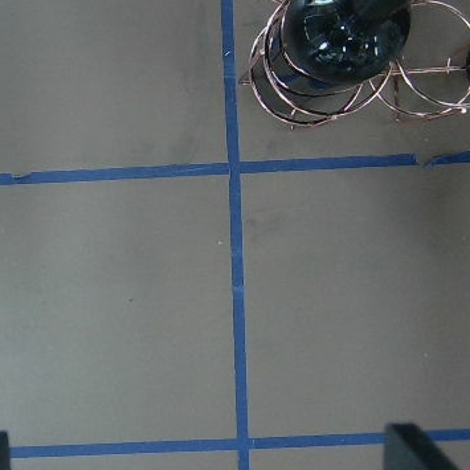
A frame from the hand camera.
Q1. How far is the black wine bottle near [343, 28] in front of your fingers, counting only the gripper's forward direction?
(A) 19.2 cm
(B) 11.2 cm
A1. (A)

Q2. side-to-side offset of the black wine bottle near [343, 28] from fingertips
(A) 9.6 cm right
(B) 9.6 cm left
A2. (A)

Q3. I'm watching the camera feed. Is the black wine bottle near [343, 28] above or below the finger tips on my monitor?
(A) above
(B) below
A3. (A)

